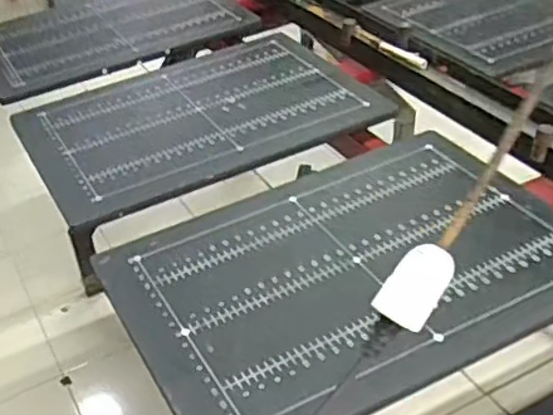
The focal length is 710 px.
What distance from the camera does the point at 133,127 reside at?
1.294 meters

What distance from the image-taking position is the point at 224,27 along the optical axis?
5.623 ft

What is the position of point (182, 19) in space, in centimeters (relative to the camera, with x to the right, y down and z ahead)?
(-23.1, -46.2, 175.4)

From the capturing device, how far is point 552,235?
3.302 feet

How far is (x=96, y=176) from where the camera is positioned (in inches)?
46.20

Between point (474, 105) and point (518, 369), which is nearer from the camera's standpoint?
point (474, 105)

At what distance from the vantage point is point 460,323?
0.889m

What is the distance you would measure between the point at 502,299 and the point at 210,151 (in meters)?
0.540

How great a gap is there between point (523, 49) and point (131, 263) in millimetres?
941

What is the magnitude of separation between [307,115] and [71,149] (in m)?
0.429

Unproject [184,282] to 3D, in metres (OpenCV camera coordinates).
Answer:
(-0.124, 0.100, 0.950)

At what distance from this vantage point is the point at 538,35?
1540 mm

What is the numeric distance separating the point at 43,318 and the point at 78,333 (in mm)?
149

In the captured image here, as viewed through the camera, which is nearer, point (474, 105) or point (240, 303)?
point (240, 303)

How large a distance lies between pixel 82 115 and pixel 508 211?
0.772 metres

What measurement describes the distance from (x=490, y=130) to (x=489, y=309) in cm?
43.9

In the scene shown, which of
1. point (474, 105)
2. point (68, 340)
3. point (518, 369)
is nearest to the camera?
point (474, 105)

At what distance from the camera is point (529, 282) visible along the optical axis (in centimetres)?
94.5

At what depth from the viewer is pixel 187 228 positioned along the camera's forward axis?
107.1cm

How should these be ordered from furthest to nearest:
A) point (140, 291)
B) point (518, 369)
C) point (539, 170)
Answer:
point (518, 369)
point (539, 170)
point (140, 291)

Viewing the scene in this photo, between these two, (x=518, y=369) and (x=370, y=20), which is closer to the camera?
(x=370, y=20)

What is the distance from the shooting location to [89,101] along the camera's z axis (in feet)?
4.566

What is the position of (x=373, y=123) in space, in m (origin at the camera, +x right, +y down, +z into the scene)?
(0.171, -0.148, 1.305)
